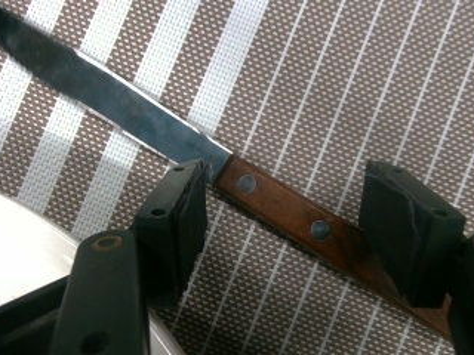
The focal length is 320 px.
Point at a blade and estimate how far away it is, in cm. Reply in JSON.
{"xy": [51, 59], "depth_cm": 11.3}
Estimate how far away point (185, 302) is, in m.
0.112
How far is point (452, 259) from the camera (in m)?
0.068
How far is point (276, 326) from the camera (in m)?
0.113
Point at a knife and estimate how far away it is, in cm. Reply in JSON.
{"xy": [70, 73], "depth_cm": 11.3}
